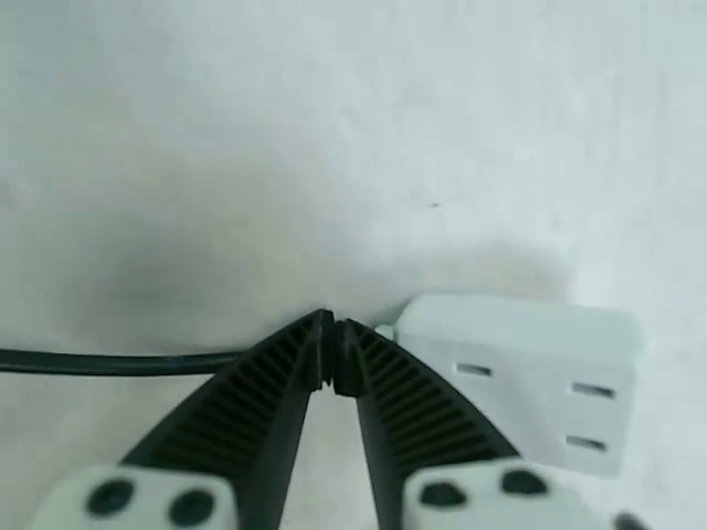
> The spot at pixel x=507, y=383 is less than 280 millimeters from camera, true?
yes
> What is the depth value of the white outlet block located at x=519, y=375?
I'd estimate 115 millimeters.
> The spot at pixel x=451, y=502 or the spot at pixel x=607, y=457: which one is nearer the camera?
The spot at pixel x=451, y=502 sits closer.
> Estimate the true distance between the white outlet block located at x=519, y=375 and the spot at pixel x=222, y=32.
roughly 99 millimeters
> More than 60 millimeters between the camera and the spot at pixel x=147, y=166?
yes
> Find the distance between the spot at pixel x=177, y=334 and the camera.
Looks like 130 millimeters.
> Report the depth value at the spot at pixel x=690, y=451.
Depth: 137 millimeters.
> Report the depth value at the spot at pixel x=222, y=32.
That's 103 millimeters.
